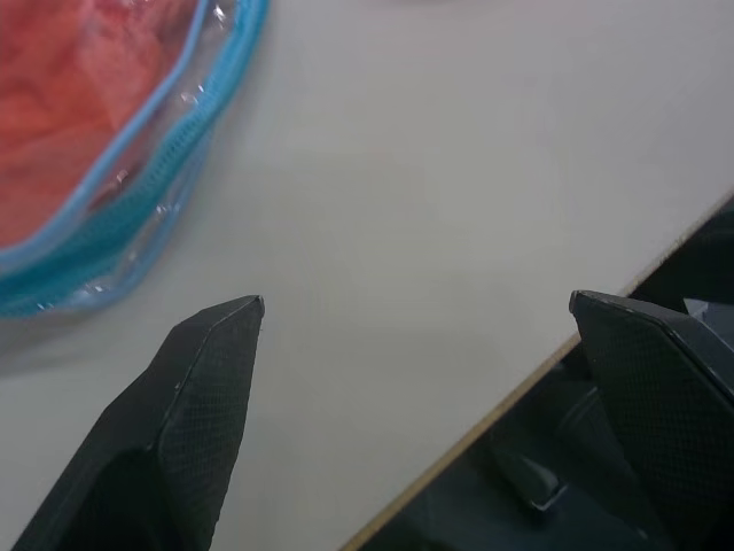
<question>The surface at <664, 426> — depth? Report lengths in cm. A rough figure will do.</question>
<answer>7</answer>
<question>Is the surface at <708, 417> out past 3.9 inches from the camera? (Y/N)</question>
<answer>N</answer>
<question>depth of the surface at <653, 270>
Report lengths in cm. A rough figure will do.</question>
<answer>16</answer>
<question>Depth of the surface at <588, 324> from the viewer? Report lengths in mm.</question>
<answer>93</answer>
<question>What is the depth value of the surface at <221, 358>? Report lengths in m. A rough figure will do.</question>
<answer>0.08</answer>
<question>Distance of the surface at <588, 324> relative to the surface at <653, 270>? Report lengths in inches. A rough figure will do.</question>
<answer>3</answer>
